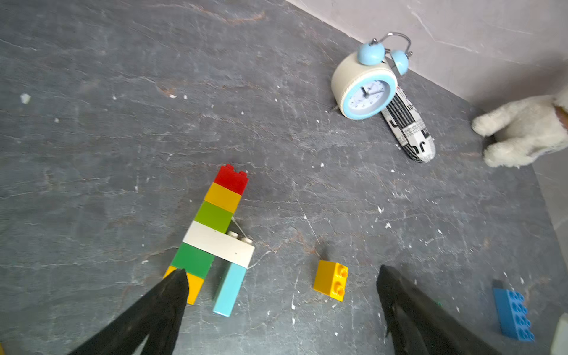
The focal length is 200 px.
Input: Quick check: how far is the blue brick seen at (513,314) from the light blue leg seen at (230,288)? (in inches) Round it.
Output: About 17 in, straight-line.
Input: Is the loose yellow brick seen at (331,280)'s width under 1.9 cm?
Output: no
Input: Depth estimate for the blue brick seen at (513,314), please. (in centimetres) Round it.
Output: That's 30 cm.
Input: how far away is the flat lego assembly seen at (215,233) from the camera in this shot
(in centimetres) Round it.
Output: Looks like 19 cm.
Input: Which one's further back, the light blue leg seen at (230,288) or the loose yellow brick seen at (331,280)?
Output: The more distant is the loose yellow brick.
